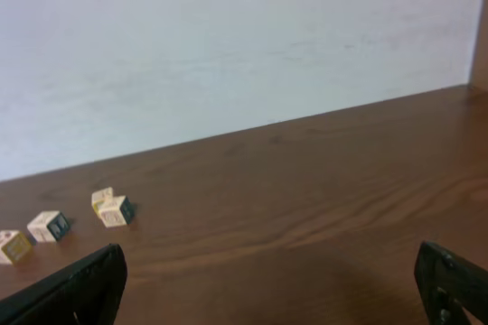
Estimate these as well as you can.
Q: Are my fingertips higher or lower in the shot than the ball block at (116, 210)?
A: Lower
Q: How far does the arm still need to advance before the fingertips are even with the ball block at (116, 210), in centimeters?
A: About 25.7 cm
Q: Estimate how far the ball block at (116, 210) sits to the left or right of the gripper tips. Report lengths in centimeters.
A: 20.2 cm to the left
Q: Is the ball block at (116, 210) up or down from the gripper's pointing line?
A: Down
